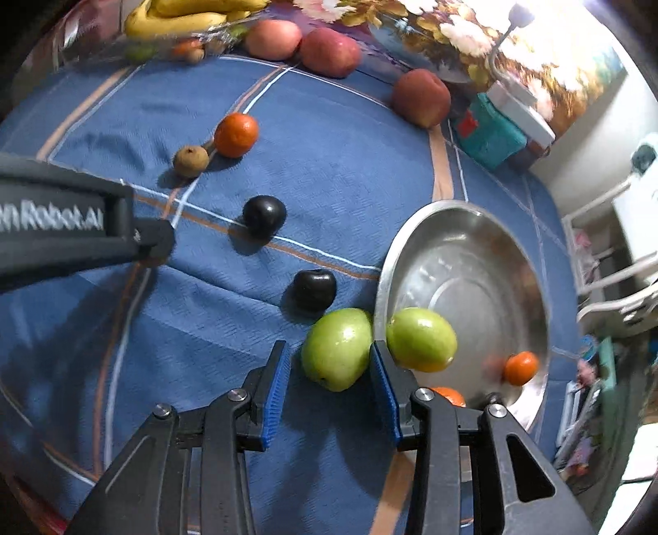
Q: To pan the camera from the orange at pixel (236, 134) toward the green apple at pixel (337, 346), which way should it turn, left or right?
A: right
Q: If the image is covered over from the bottom upward, is the orange at pixel (236, 134) hidden before the small dark fruit at pixel (313, 287)?
A: no
Q: If the picture were rotated 90 degrees clockwise, would the orange at pixel (236, 134) appear below or above the green apple?
A: above
